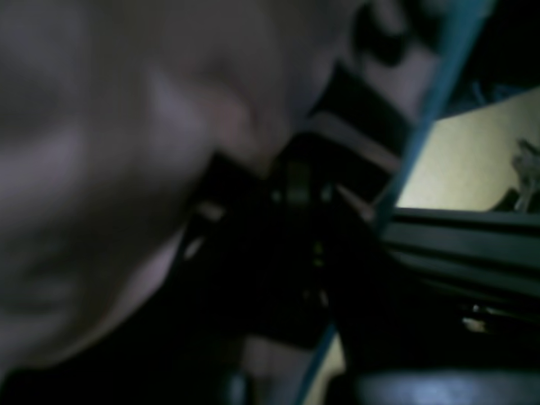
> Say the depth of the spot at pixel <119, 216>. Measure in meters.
Looks like 0.112 meters.
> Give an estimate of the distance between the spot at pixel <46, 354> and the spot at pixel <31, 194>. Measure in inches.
About 2.1 inches.
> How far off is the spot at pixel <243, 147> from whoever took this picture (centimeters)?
I'd say 12.9 centimeters.
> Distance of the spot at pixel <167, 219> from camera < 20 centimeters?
yes
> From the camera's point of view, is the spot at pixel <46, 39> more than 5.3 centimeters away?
yes
